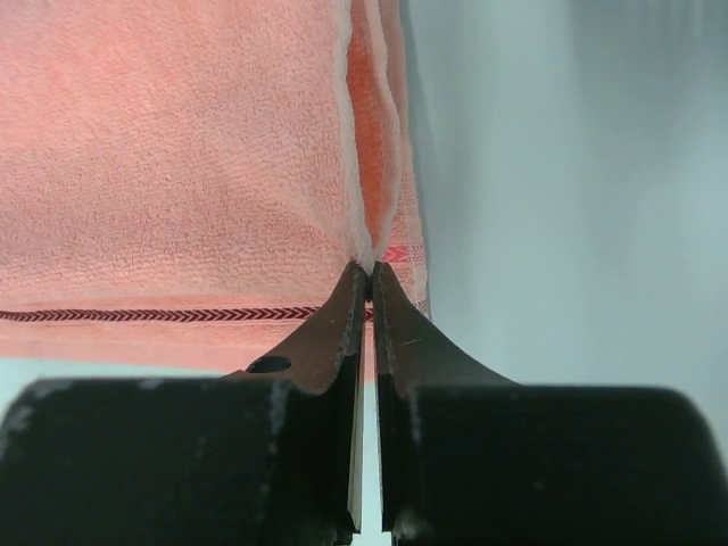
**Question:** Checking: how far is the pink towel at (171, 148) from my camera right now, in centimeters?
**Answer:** It's 20.1 cm away.

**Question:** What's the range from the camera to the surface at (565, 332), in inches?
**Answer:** Roughly 7.8 in.

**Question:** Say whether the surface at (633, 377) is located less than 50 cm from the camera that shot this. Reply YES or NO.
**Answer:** YES

